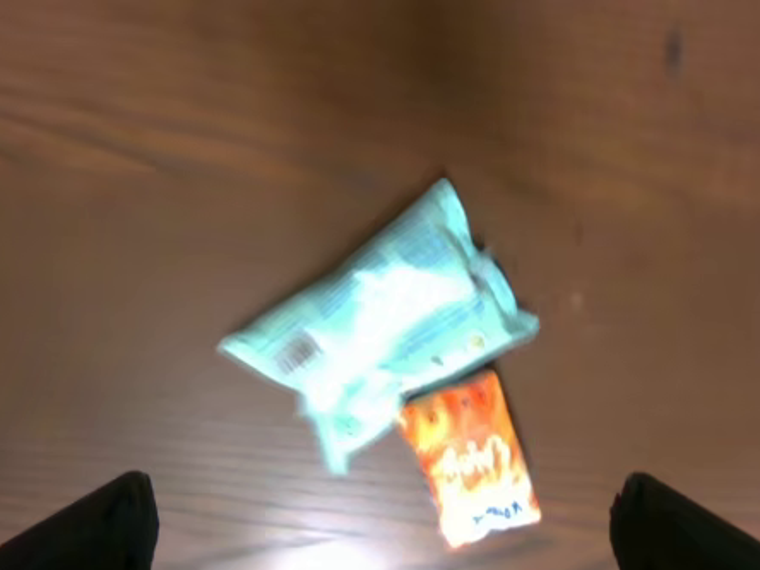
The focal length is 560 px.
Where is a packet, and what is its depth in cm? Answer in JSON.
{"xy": [456, 428], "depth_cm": 25.8}
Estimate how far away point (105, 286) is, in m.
0.27
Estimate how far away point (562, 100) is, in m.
0.29
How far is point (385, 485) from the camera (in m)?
0.29
